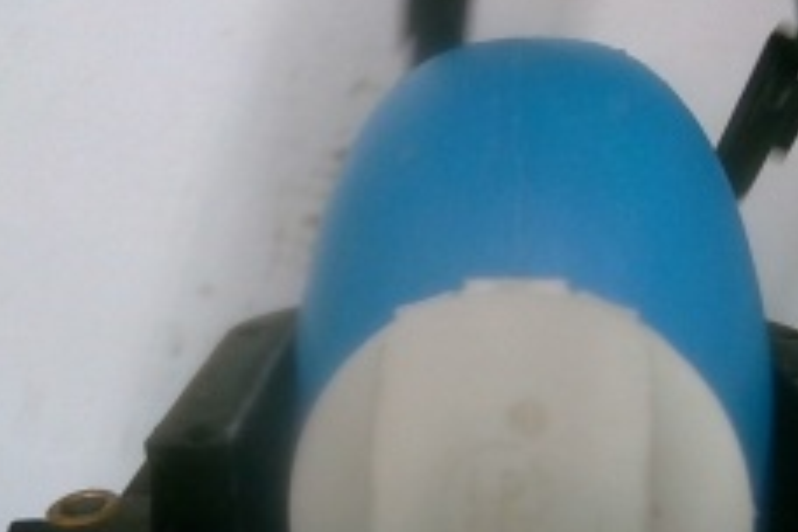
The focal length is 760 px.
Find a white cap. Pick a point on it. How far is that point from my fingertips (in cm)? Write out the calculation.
Where the fingertips would meet: at (503, 383), depth ≈ 11.2 cm
White cap: at (523, 498), depth ≈ 5.8 cm
Forward = object depth - fingertip depth = 5.8 - 11.2 = -5.4 cm
Right of the fingertips ≈ -0.4 cm
Down from the fingertips ≈ 0.6 cm
Straight-line distance = sqrt(forward^2 + right^2 + down^2) = sqrt((-5.4)^2 + (-0.4)^2 + 0.6^2) = 5.4 cm
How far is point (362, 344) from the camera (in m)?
0.072
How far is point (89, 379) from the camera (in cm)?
36.5
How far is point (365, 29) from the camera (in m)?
0.358
